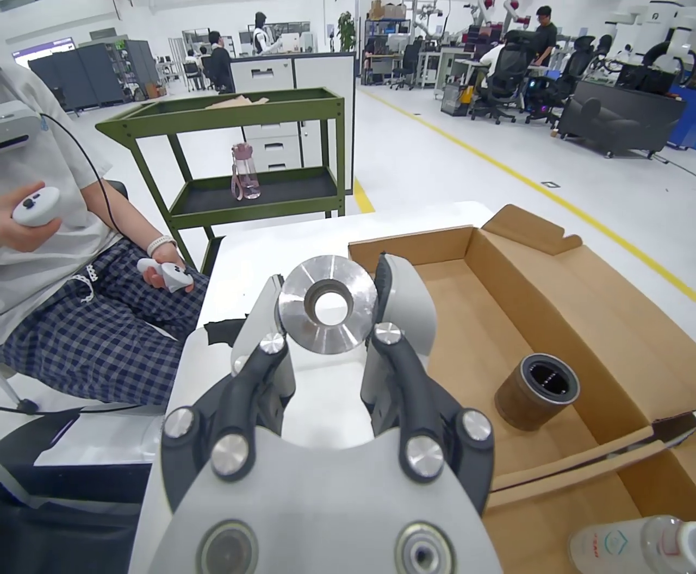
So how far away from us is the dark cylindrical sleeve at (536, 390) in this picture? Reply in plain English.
Relative to the camera, the dark cylindrical sleeve at (536, 390) sits at a depth of 22.0 cm.
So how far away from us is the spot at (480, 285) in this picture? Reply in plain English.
Relative to the camera, the spot at (480, 285) sits at a depth of 40.7 cm.
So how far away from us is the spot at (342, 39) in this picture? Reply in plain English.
Relative to the camera, the spot at (342, 39) sits at a depth of 508.7 cm.
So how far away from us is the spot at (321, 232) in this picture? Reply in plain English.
Relative to the camera, the spot at (321, 232) sits at a depth of 55.1 cm.
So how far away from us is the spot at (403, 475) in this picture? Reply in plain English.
Relative to the camera, the spot at (403, 475) sits at a depth of 5.5 cm.
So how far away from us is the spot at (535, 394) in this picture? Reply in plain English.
Relative to the camera, the spot at (535, 394) sits at a depth of 21.9 cm.
